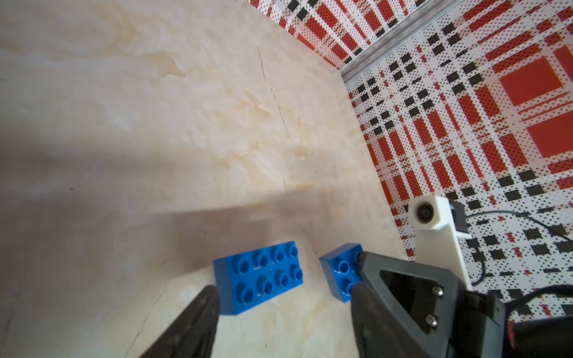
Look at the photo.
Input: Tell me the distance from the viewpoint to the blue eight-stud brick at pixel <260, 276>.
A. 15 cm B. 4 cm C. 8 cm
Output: A.
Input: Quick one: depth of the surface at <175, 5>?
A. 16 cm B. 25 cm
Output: B.
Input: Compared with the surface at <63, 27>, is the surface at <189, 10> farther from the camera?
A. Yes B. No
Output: A.
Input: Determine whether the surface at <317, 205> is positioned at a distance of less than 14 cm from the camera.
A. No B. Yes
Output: A.
